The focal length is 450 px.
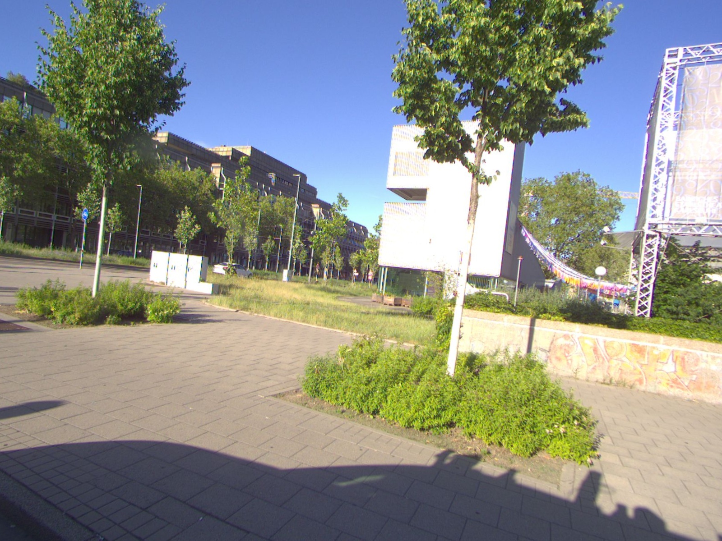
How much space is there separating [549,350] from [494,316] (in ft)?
3.68

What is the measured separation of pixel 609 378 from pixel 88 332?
8710mm

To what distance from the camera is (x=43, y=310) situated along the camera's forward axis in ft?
24.7

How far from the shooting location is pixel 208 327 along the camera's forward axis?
860 cm

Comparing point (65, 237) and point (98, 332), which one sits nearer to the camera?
point (98, 332)

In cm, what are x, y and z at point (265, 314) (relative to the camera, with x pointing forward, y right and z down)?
(1157, -252, 111)

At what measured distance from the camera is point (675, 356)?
7521 mm

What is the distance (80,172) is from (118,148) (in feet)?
189

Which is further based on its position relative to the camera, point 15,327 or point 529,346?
point 529,346

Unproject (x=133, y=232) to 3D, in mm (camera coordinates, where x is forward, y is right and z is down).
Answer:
(76889, -40225, -6391)

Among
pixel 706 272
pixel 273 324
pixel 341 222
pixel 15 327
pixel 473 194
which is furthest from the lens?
pixel 341 222

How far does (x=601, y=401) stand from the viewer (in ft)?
21.4

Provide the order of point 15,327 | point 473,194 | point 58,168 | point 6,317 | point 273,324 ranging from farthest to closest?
point 58,168 → point 273,324 → point 6,317 → point 15,327 → point 473,194

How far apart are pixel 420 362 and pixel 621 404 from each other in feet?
9.74

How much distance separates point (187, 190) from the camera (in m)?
73.3

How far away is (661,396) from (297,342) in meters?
6.11

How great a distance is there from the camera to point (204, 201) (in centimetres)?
7744

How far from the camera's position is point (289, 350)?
7.38m

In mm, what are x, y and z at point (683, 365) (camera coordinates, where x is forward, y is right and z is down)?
(7442, 5186, 1480)

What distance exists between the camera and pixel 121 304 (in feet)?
26.9

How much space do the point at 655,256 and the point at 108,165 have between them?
54.2 feet

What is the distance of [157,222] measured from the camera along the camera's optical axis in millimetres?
68671

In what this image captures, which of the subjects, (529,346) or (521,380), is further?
(529,346)
